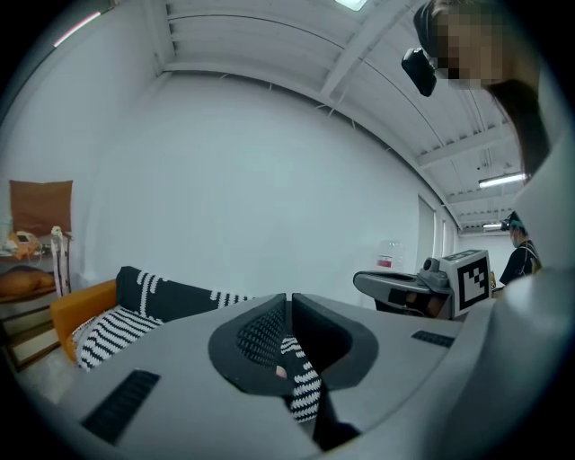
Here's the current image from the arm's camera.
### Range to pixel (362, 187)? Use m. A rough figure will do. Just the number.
1.5

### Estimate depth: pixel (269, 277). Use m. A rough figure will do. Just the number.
1.1

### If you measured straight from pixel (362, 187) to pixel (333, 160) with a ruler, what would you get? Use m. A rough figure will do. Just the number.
0.5

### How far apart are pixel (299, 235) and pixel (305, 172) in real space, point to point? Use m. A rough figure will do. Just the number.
0.6

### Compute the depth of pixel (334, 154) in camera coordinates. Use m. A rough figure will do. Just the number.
1.4

